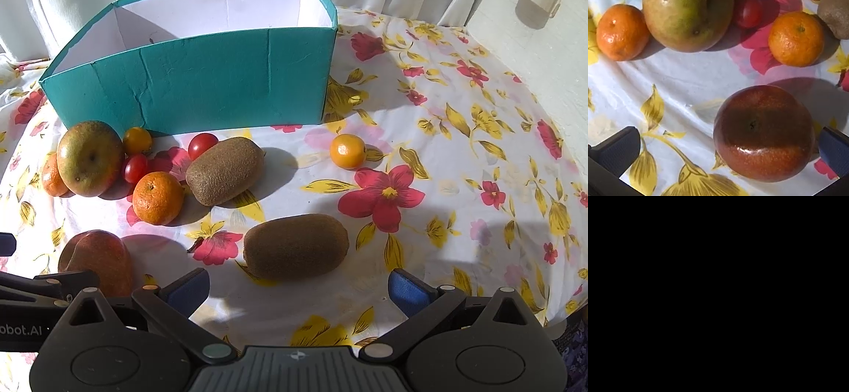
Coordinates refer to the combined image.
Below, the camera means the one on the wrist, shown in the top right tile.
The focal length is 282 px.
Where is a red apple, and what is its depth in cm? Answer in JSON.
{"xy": [764, 138], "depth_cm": 16.0}
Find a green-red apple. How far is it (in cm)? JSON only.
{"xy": [688, 5], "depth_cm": 18.4}
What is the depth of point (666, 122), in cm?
21.4
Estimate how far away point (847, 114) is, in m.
0.213
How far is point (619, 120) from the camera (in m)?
0.215
